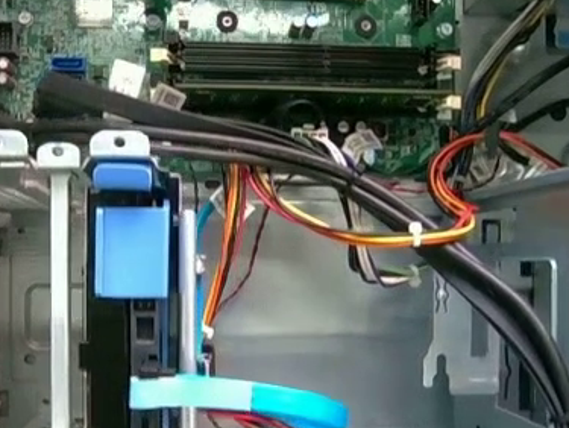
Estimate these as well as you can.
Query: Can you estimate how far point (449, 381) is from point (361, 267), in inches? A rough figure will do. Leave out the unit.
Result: 3
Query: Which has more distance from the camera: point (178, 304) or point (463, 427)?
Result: point (463, 427)
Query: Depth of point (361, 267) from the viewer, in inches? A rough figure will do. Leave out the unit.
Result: 11
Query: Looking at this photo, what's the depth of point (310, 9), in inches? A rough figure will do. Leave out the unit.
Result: 13
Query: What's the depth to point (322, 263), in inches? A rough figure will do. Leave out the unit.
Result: 14
